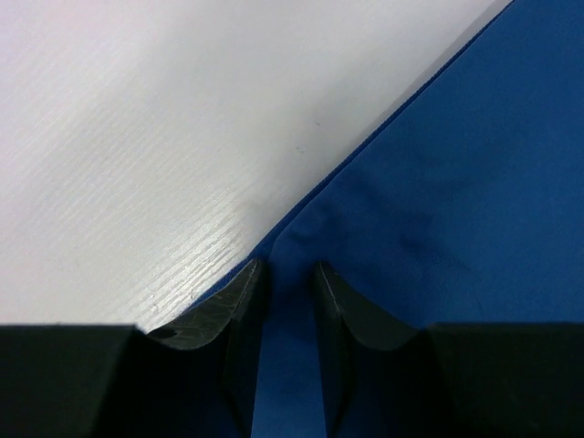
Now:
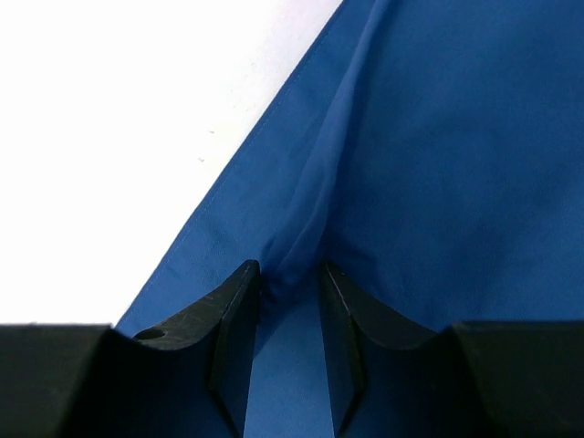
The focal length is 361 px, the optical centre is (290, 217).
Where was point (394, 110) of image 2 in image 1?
[514, 137]
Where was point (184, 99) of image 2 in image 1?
[298, 86]
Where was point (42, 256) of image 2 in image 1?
[64, 241]
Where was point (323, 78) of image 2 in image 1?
[453, 95]
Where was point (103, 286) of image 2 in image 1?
[150, 285]
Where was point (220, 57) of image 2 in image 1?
[346, 51]
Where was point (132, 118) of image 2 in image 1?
[229, 94]
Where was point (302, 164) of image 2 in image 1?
[420, 174]
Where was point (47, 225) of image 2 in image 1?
[81, 203]
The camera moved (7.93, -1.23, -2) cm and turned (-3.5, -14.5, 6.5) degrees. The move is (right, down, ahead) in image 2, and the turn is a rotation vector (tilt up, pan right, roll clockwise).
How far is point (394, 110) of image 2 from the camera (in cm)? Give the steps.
Match in image 1: (514, 137)
Lens distortion: small
Without the rotation = (514, 137) rotated by (3.5, 14.5, -6.5) degrees = (659, 55)
Disparity in x = 659 − 394 = 265 px
Pixels from centre = 659 − 290 = 369 px
Depth = (focal length × move right − pixels from centre × move ahead) / disparity = (361 × 7.93 − 369 × (-2)) / 265 = (2862.73 − (-738)) / 265 = 3600.73 / 265 = 13.6 cm
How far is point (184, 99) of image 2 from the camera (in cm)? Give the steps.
Match in image 1: (298, 86)
Lens distortion: small
Without the rotation = (298, 86) rotated by (3.5, 14.5, -6.5) degrees = (376, 50)
Disparity in x = 376 − 184 = 192 px
Pixels from centre = 376 − 290 = 86 px
Depth = (focal length × move right − pixels from centre × move ahead) / disparity = (361 × 7.93 − 86 × (-2)) / 192 = (2862.73 − (-172)) / 192 = 3034.73 / 192 = 15.8 cm
